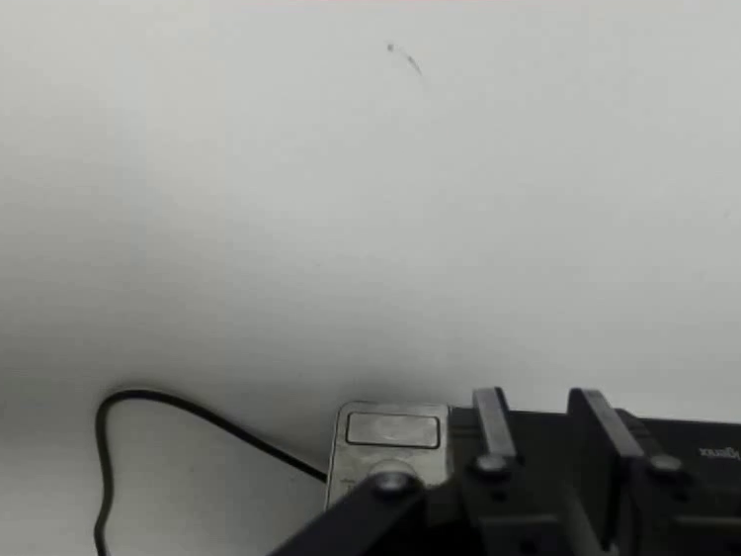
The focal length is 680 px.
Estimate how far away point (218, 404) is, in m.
0.487
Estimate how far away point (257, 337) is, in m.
0.443
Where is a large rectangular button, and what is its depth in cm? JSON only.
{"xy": [395, 430], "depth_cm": 44.2}
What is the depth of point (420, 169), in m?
0.359
